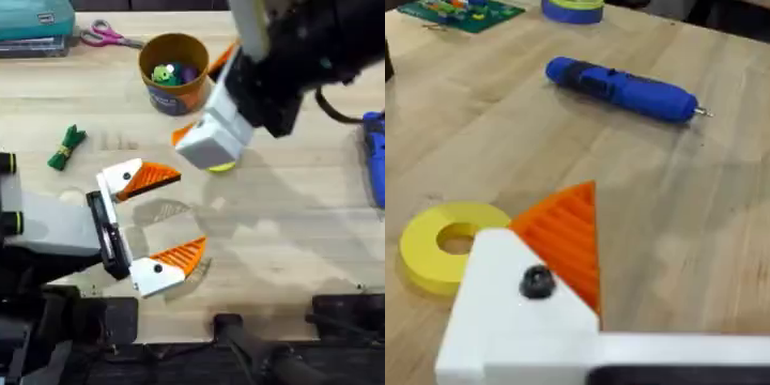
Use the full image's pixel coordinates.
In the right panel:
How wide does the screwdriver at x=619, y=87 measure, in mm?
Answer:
about 45 mm
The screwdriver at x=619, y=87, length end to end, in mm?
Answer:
about 227 mm
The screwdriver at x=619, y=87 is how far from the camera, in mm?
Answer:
about 586 mm
